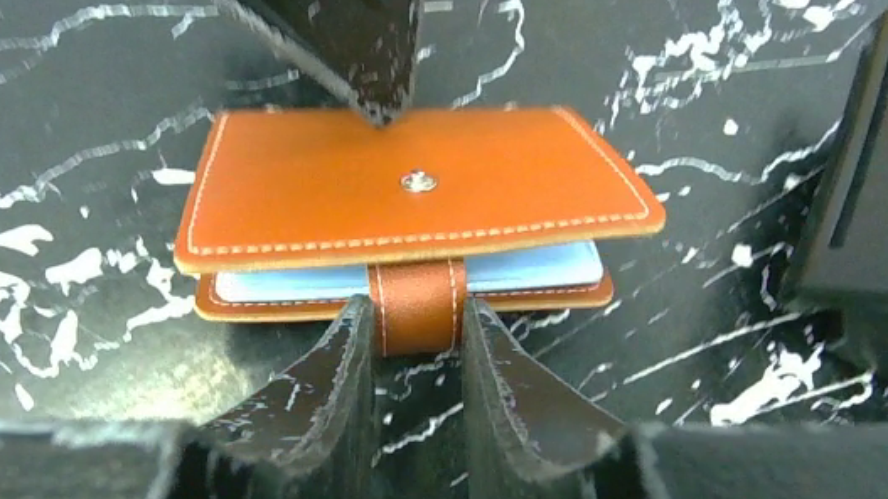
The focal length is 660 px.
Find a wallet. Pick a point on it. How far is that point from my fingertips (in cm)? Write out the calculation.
Where the fingertips would meet: at (421, 319), depth ≈ 14.9 cm
Wallet: at (432, 209), depth ≈ 14.8 cm
Ahead = object depth − fingertip depth = 14.8 − 14.9 = -0.1 cm
Right of the fingertips ≈ 0.2 cm
Down from the fingertips ≈ -2.5 cm
Straight-line distance = √(ahead² + right² + down²) = √((-0.1)² + 0.2² + (-2.5)²) = 2.5 cm
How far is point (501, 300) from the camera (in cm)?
16.3
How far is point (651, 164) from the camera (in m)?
0.215
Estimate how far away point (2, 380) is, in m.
0.165
